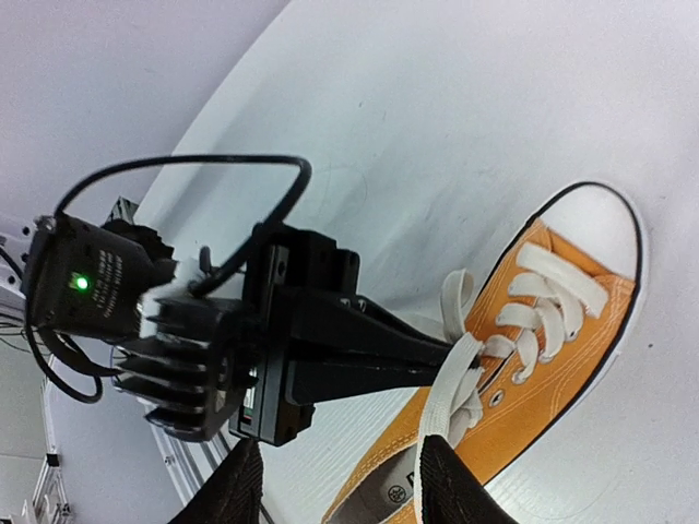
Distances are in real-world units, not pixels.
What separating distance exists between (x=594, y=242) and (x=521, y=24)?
9.37 inches

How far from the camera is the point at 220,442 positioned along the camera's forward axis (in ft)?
1.04

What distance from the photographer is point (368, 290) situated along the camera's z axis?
11.14 inches

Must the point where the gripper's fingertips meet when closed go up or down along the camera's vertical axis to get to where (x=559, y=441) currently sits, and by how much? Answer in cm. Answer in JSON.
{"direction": "down", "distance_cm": 5.2}

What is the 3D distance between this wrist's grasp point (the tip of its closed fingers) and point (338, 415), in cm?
18.2

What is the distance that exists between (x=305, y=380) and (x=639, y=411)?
185 millimetres

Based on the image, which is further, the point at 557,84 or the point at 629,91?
the point at 557,84

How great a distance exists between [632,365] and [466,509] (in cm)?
17.6

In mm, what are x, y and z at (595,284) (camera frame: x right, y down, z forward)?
(120, 10, 150)

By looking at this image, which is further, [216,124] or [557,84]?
[216,124]

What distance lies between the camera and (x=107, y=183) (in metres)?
0.58

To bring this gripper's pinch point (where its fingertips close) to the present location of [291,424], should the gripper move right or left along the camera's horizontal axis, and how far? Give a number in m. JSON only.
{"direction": "left", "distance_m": 0.025}

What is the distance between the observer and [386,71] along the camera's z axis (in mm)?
348

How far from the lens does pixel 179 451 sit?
1.091 feet

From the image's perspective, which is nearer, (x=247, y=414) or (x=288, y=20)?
(x=247, y=414)

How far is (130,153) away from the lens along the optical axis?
0.57 m

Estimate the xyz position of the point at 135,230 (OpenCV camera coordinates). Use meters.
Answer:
(-0.150, -0.023, 0.246)

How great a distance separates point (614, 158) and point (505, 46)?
148 mm

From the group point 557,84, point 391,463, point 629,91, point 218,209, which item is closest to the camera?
point 391,463

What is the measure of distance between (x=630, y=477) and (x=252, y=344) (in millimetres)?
218

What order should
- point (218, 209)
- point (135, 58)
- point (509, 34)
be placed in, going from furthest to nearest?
1. point (135, 58)
2. point (218, 209)
3. point (509, 34)

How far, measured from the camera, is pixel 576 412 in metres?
0.18

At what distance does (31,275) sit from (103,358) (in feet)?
1.50

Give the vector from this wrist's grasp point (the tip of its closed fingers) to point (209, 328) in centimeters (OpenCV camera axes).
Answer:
(-3.7, -3.4, 0.0)

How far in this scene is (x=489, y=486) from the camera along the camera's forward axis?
0.19 m

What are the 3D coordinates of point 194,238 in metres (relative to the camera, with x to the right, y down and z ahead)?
(-0.185, -0.030, 0.450)

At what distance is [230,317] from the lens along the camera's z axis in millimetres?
108
